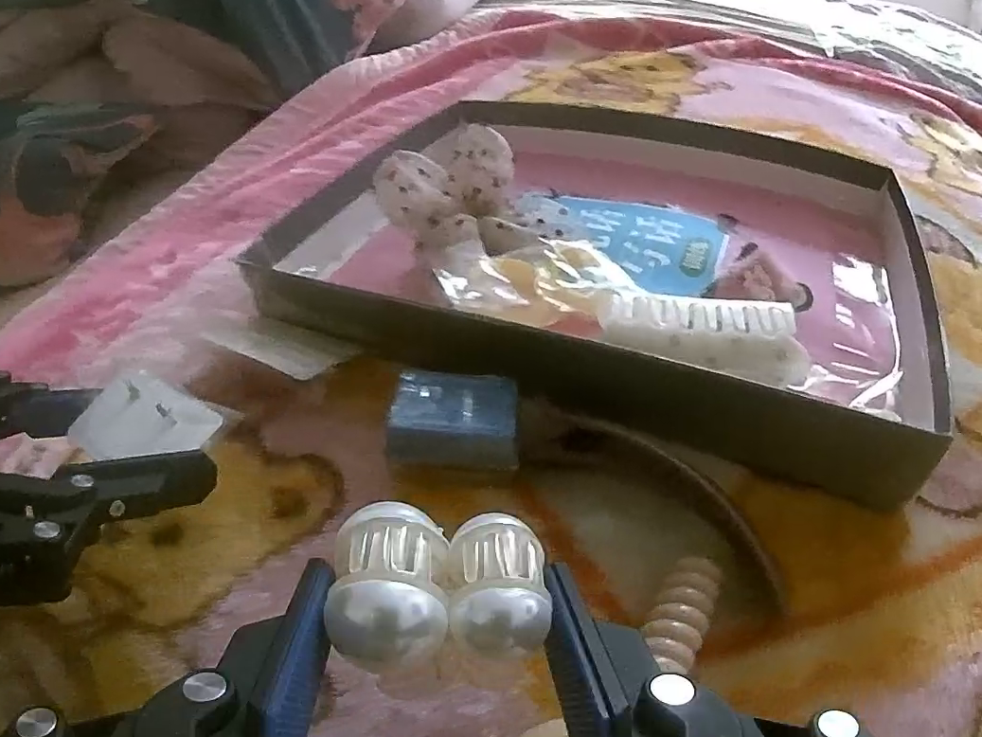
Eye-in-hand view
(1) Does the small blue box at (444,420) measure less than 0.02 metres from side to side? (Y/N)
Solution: N.
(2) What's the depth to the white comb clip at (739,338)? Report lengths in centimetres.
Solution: Roughly 16.9 centimetres.
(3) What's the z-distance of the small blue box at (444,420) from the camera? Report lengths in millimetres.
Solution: Roughly 186 millimetres.
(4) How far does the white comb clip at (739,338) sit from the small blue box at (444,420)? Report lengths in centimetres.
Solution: Roughly 10.1 centimetres.
